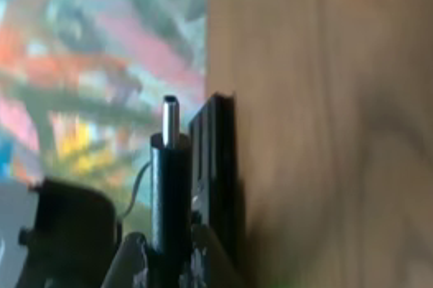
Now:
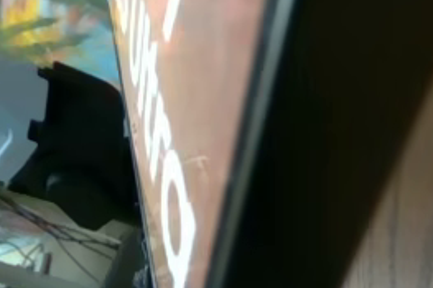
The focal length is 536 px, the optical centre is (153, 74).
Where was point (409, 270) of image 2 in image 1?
out of view
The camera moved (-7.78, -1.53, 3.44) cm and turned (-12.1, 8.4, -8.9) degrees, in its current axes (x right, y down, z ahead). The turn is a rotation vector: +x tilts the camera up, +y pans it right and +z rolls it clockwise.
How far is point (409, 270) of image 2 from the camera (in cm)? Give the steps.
Match in image 1: out of view, so can't triangulate
Depth by eye ≈ 27.8 cm
